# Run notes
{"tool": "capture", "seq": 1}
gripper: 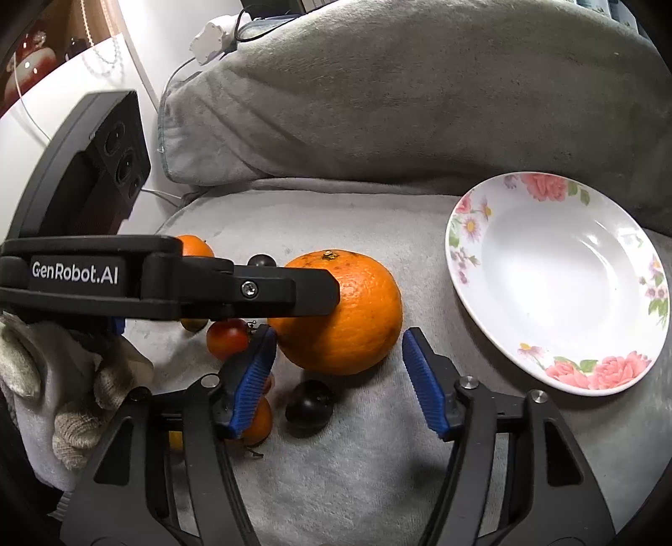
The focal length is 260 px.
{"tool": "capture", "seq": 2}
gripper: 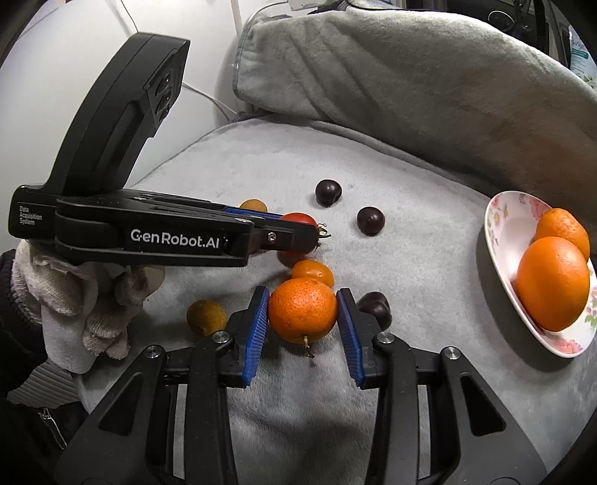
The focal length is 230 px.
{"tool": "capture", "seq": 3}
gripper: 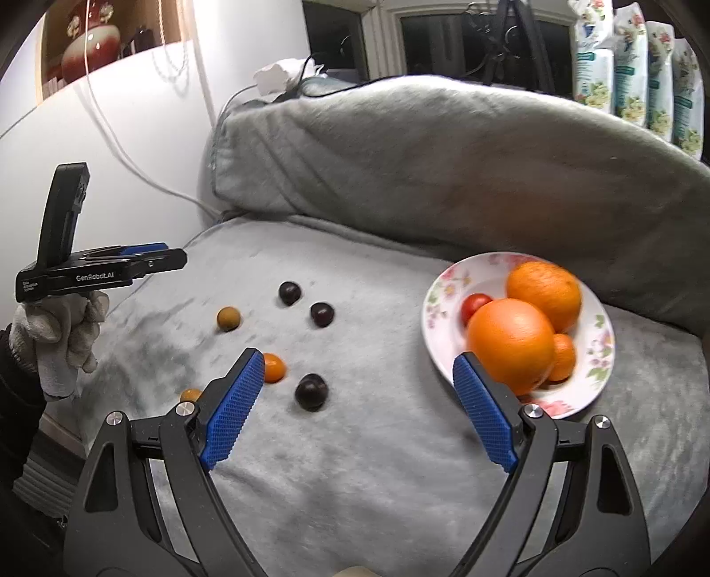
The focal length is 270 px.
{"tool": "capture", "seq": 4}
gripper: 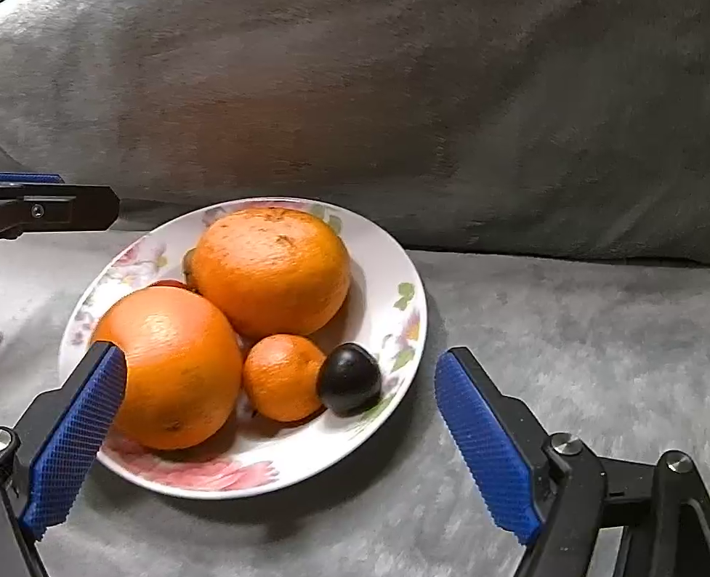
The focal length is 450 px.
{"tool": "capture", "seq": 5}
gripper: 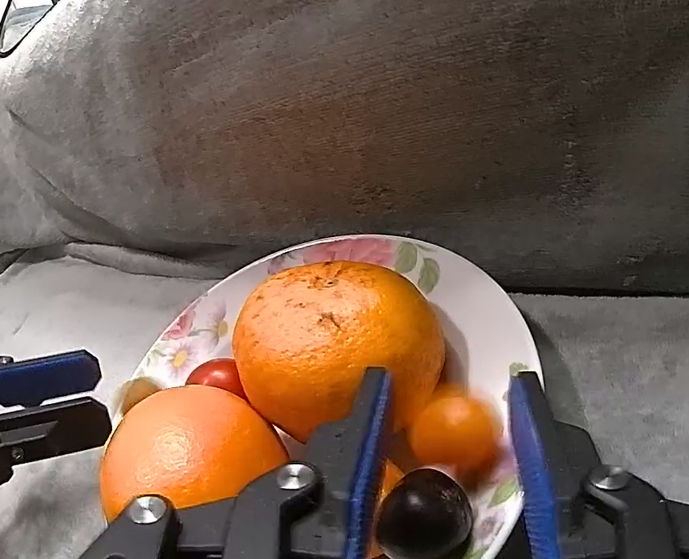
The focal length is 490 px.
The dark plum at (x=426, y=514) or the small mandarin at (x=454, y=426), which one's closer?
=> The dark plum.
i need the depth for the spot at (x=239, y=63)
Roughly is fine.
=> Roughly 172 mm.
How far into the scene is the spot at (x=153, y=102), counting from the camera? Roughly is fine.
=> Roughly 203 mm.
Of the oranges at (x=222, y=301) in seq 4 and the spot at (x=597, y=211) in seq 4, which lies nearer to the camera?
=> The oranges at (x=222, y=301) in seq 4.
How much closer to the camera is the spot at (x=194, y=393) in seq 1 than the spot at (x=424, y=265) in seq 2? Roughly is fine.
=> 92 mm.
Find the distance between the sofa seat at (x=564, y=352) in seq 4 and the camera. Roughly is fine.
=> Roughly 203 mm.
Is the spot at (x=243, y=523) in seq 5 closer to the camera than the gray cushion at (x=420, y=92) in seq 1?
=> Yes.
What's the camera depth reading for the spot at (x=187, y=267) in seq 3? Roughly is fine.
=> Roughly 378 mm.
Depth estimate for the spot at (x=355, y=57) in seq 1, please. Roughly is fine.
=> Roughly 153 mm.
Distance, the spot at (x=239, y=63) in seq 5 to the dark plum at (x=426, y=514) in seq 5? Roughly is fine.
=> Roughly 164 mm.
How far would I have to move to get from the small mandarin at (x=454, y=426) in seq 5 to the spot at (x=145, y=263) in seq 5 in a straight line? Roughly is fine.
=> Roughly 285 mm.
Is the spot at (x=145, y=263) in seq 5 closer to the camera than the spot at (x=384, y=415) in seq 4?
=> No.
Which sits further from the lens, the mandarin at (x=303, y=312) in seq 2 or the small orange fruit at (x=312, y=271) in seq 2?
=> The small orange fruit.
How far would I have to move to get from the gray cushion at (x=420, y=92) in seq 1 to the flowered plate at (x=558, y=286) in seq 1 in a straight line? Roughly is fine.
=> Roughly 167 mm.
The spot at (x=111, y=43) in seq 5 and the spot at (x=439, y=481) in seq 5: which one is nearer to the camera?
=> The spot at (x=439, y=481) in seq 5.
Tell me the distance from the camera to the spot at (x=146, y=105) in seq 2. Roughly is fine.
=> Roughly 72 mm.
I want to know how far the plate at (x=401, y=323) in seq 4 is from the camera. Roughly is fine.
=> Roughly 195 mm.
